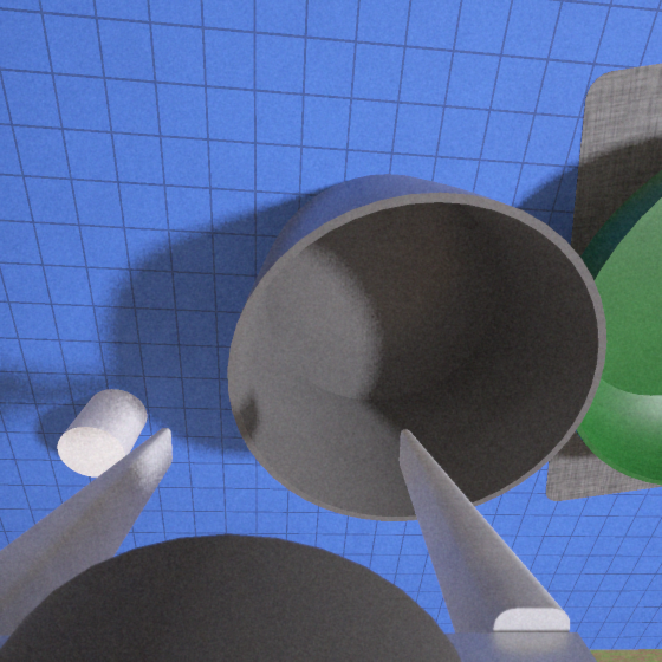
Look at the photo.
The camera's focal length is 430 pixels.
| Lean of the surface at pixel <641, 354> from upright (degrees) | 90° |
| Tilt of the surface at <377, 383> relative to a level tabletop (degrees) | 0° |
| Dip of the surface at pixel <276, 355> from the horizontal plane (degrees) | 86° |
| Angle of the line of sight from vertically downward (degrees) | 26° |
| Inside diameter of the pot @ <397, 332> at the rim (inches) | 5.7in |
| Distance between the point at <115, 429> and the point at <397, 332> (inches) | 7.0in |
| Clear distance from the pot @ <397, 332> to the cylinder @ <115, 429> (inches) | 3.9in |
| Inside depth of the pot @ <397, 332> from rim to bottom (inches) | 3.6in |
